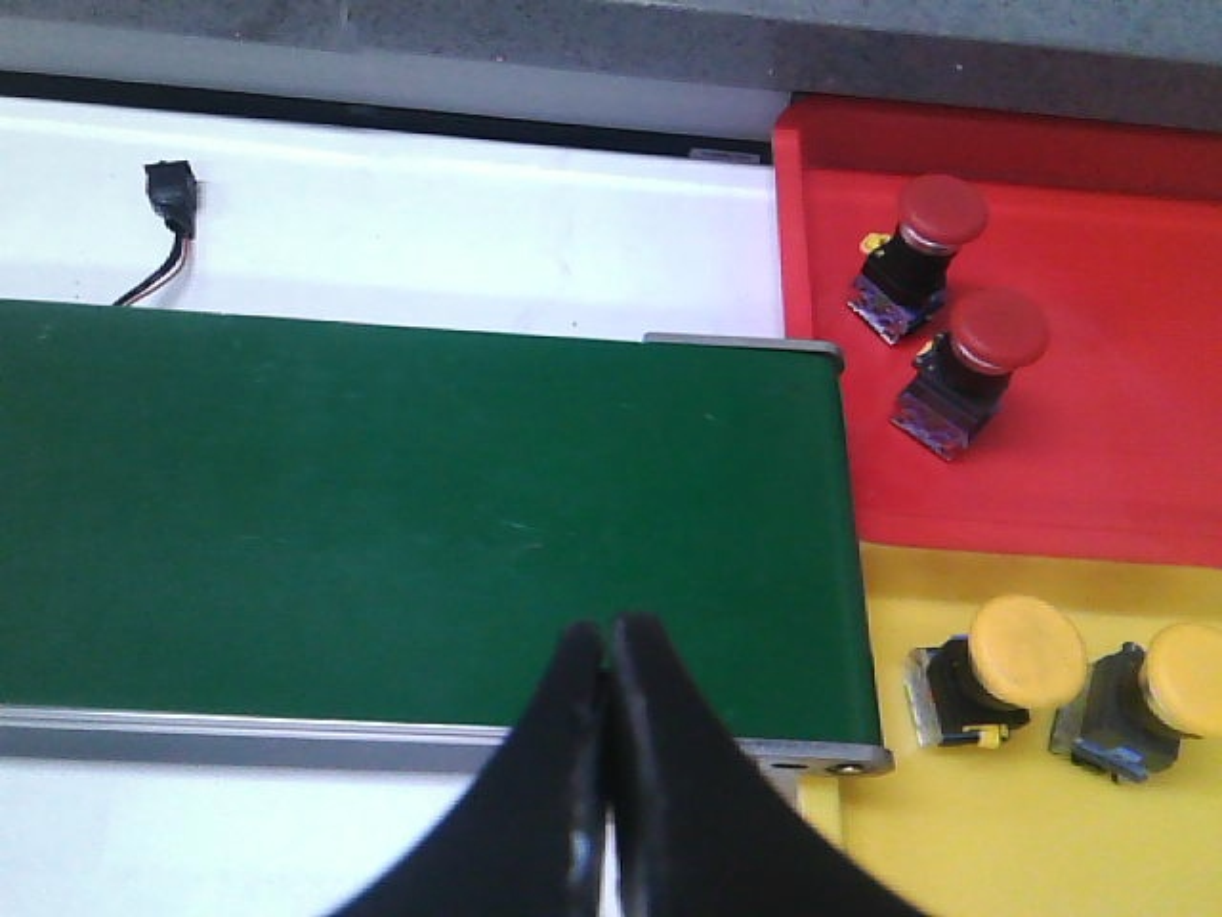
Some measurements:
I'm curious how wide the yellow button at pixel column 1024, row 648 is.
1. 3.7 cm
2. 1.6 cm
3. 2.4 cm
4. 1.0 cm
1
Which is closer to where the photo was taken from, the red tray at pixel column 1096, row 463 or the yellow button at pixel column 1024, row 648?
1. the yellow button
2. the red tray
1
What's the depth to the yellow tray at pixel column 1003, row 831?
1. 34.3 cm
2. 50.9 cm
1
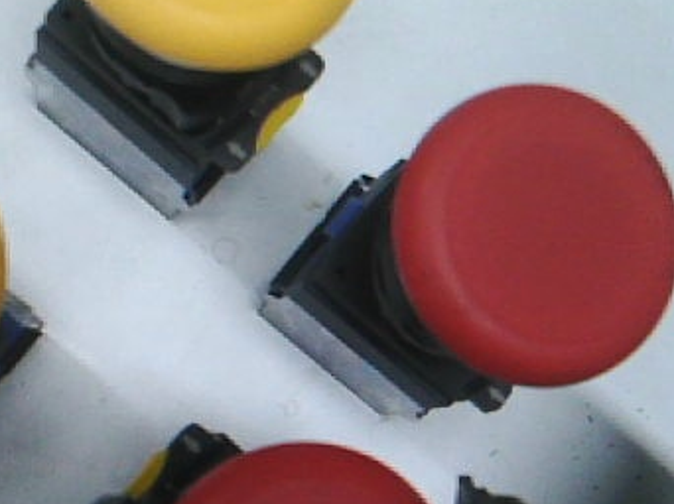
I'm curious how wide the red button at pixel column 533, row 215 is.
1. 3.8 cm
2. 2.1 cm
1
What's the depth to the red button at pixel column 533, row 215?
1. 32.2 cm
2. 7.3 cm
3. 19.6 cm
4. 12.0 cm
4
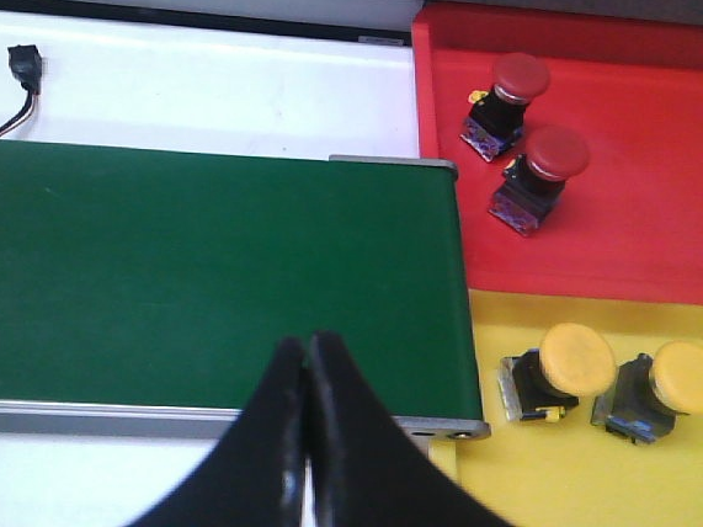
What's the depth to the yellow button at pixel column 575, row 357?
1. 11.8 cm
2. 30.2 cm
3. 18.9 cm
2
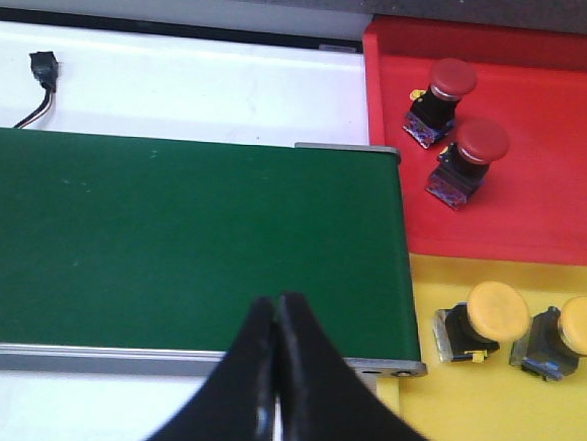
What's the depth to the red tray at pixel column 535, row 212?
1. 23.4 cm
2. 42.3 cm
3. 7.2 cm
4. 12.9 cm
2
